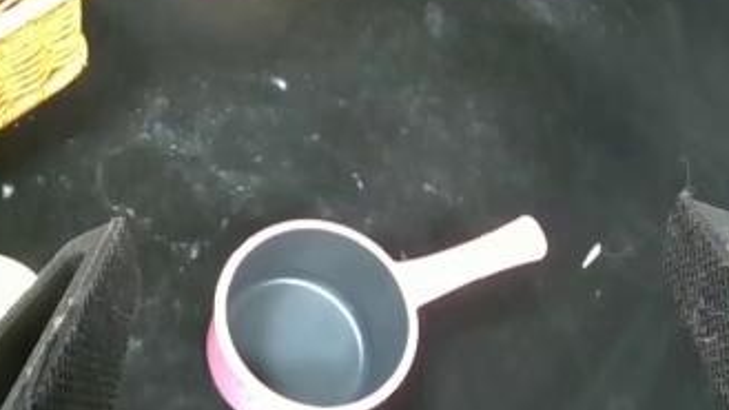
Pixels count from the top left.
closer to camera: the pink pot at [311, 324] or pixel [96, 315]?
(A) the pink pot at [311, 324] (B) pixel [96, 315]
B
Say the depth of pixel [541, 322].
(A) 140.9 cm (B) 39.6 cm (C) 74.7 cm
B
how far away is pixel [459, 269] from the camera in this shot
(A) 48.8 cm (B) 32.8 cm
B
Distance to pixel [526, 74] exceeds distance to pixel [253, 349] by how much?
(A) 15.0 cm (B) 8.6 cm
A
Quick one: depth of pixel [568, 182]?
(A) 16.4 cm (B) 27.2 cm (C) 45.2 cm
C
